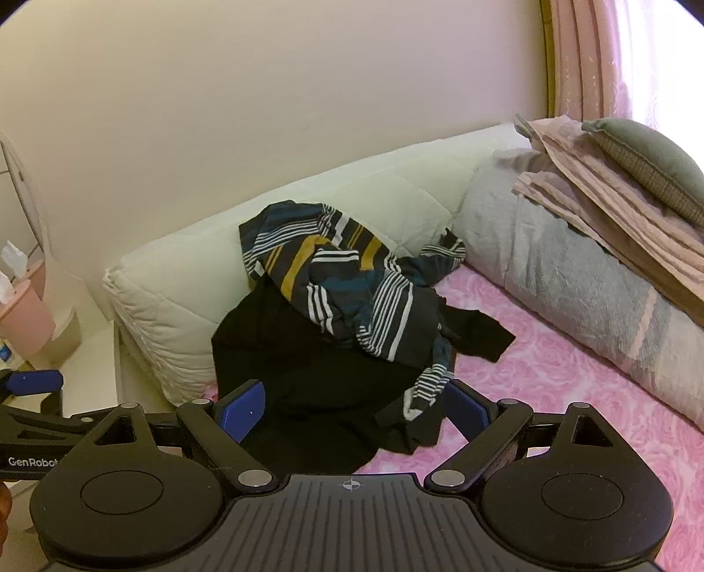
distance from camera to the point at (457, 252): 32.7 inches
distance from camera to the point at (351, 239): 27.7 inches
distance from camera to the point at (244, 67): 21.7 inches
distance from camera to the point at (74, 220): 19.3 inches
